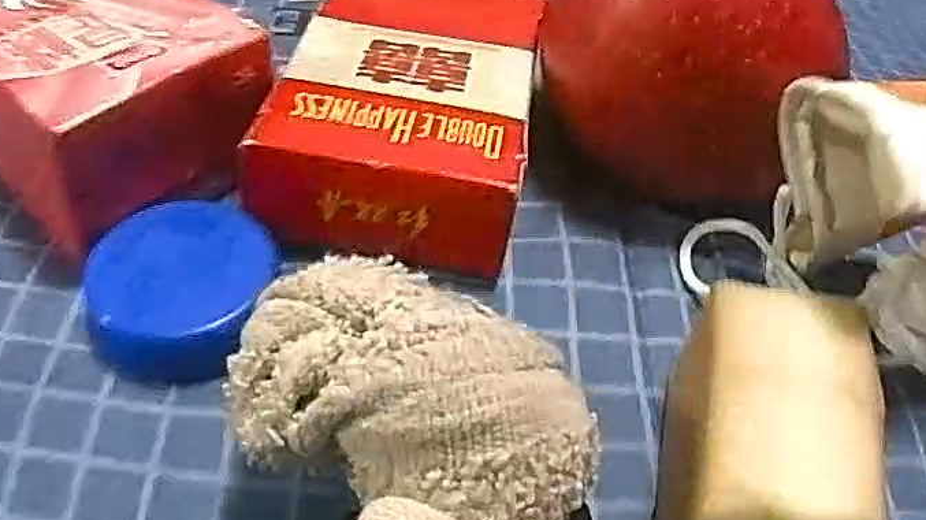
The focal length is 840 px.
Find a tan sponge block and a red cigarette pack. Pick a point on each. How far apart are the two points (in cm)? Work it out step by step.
Tan sponge block: pixel (770, 455), depth ≈ 12.0 cm
Red cigarette pack: pixel (401, 119), depth ≈ 16.8 cm
Offset across the image ≈ 8.6 cm
Depth offset = 16.8 − 12.0 = 4.8 cm
Distance = √(offset across the image² + depth offset²) = √(8.6² + 4.8²) = 9.8 cm
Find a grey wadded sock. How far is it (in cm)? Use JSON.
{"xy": [421, 434], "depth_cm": 11.0}
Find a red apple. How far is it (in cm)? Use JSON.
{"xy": [688, 44], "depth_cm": 16.4}
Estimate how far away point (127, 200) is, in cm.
15.9
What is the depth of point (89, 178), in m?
0.149
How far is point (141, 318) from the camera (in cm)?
14.4
